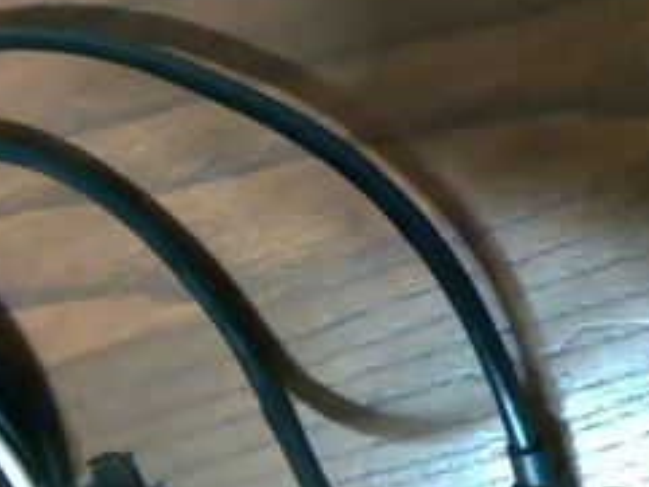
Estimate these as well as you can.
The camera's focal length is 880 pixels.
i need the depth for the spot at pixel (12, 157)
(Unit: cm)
17.1 centimetres.

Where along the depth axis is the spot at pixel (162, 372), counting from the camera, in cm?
16.9 centimetres.

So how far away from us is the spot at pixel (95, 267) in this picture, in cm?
17.0 centimetres.

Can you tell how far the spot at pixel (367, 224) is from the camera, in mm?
149 millimetres.

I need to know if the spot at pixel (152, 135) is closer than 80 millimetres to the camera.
No.

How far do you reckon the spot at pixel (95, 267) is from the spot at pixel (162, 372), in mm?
23 millimetres.

